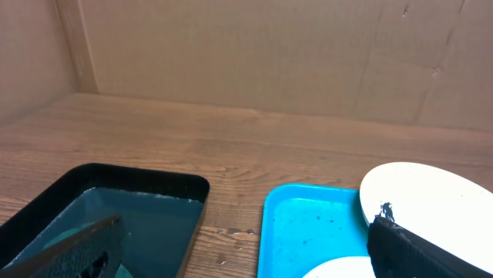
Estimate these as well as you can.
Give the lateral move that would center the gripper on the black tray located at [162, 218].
Left: 10.4 cm
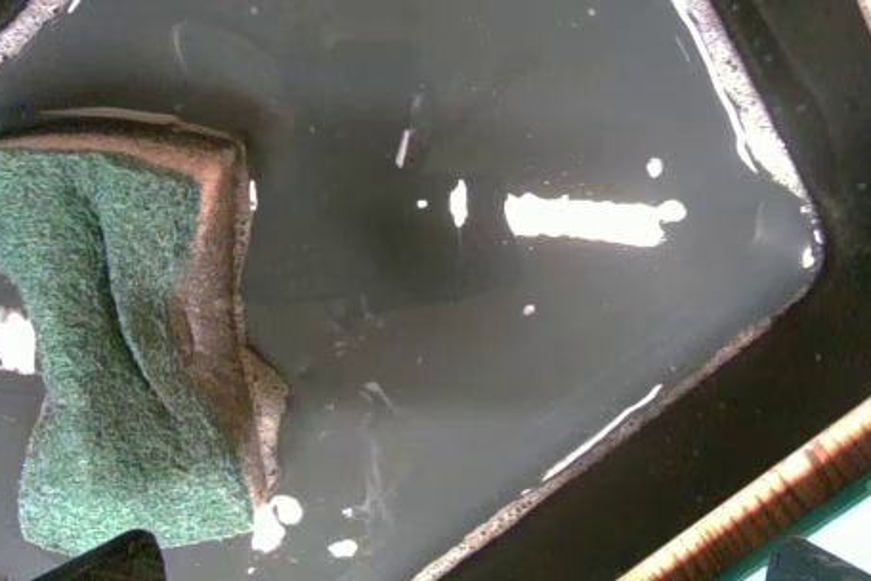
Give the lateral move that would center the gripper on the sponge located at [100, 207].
Left: 7.2 cm
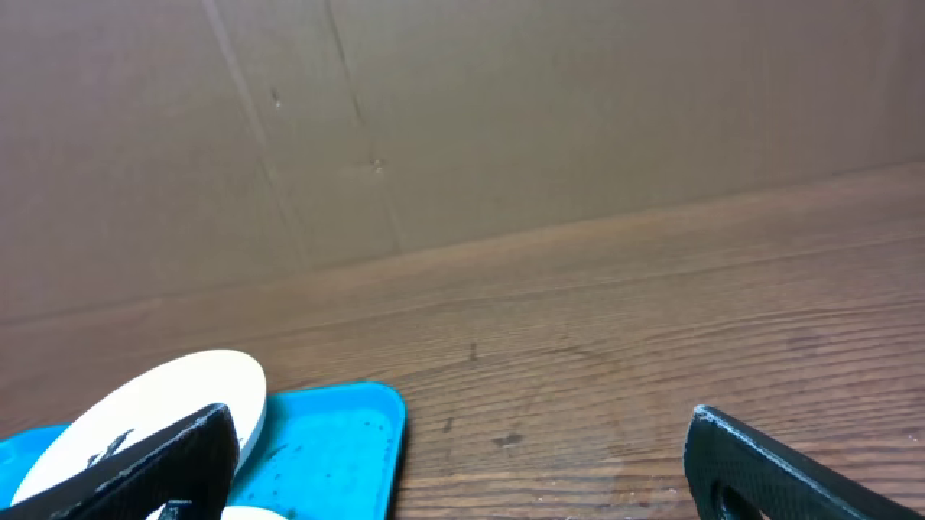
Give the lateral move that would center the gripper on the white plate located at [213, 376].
Left: 22.3 cm
